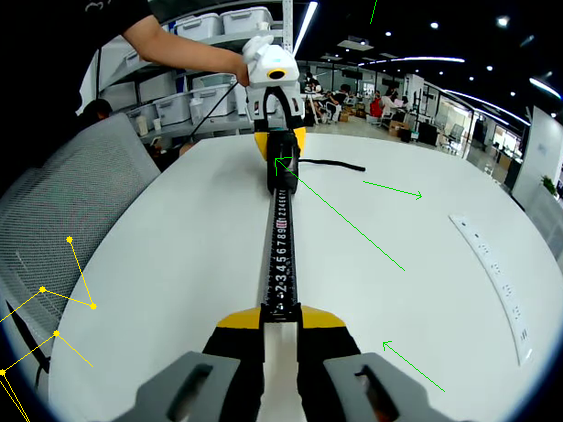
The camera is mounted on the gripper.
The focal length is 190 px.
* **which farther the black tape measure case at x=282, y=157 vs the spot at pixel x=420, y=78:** The spot at pixel x=420, y=78
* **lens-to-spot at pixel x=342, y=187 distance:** 12.3 inches
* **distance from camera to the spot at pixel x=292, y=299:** 4.7 inches
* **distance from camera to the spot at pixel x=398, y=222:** 9.4 inches
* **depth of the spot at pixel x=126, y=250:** 7.7 inches
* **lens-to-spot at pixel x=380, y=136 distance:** 137.3 inches
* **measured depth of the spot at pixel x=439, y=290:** 5.7 inches
